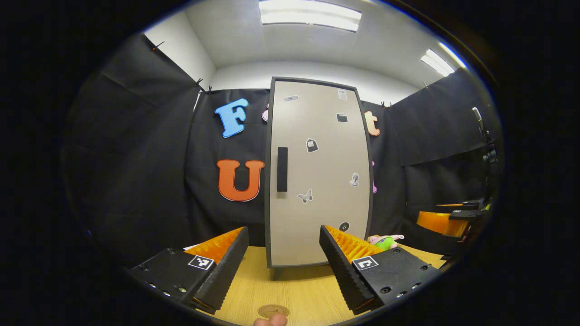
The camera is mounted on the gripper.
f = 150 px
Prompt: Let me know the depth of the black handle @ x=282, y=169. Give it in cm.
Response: Close to 43.5 centimetres.

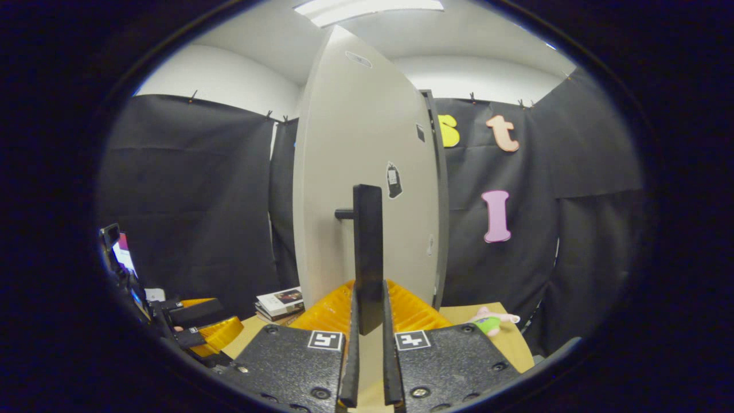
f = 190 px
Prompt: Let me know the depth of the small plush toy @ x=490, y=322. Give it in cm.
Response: Close to 50.1 centimetres.

